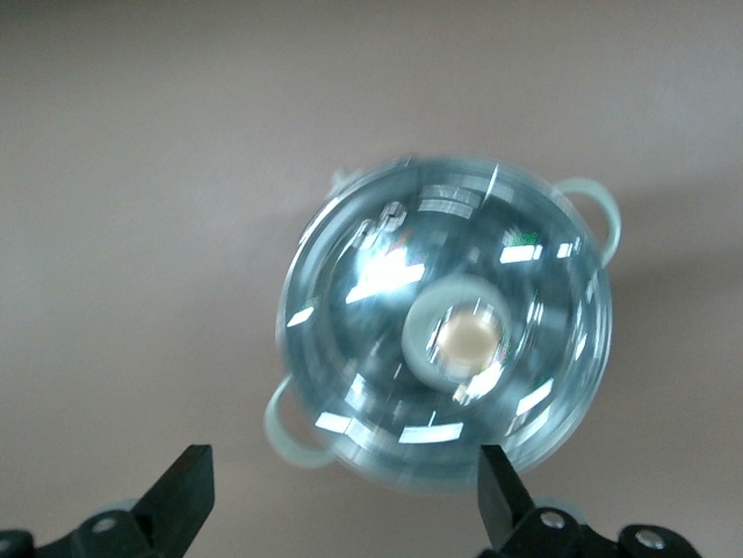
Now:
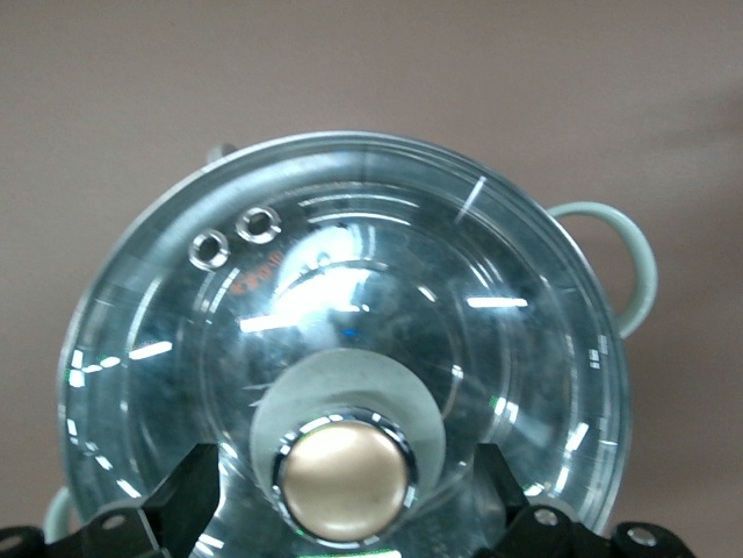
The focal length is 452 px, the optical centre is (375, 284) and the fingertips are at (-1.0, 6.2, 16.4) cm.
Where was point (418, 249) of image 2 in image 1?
[474, 219]
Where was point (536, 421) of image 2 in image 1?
[559, 315]
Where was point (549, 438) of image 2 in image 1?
[568, 323]
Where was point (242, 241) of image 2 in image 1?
[387, 223]
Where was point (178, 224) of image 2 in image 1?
[338, 219]
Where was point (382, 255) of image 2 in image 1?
[455, 226]
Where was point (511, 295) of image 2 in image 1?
[535, 242]
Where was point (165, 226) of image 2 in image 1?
[330, 221]
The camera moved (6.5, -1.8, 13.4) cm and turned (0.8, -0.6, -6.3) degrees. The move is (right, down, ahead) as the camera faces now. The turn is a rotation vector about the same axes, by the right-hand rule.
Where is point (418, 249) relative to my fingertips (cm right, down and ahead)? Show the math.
Match in image 1: (474, 219)
Lens distortion: small
With the camera's turn undone = (474, 219) rotated by (-0.8, 0.6, 6.3) degrees = (485, 237)
Shift in x = 485 - 418 = 67 px
Pixels from centre = 485 - 375 = 110 px
Depth = (focal length * move right - pixels from centre * move ahead) / shift = (452 * 6.5 - 110 * 13.4) / 67 = (2938 - 1474) / 67 = 1464 / 67 = 21.9 cm
Right of the camera = (x - centre x) * depth / focal length = (418 - 375) * 21.9 / 452 = 2.1 cm
Down from the camera = (y - centre y) * depth / focal length = (249 - 284) * 21.9 / 452 = -1.7 cm
Offset = (right, down, depth) - fingertips = (2.1, -1.7, 21.9) - (-1.0, 6.2, 16.4) = (3.1, -7.9, 5.5) cm
Between the fingers? no
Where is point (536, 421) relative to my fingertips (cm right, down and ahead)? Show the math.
Match in image 1: (559, 315)
Lens distortion: small
With the camera's turn undone = (559, 315) rotated by (-0.8, 0.6, 6.3) degrees = (560, 342)
Shift in y = 342 - 421 = -79 px
Pixels from centre = 342 - 284 = 58 px
Depth = (focal length * move down - pixels from centre * move ahead) / shift = (452 * (-1.8) - 58 * 13.4) / (-79) = (-813.6 - 777.2) / (-79) = -1590.8 / (-79) = 20.1 cm
Right of the camera ~ 7.3 cm
Down from the camera ~ 6.2 cm
Offset = (right, down, depth) - fingertips = (7.3, 6.2, 20.1) - (-1.0, 6.2, 16.4) = (8.3, 0.0, 3.7) cm
Between the fingers? no
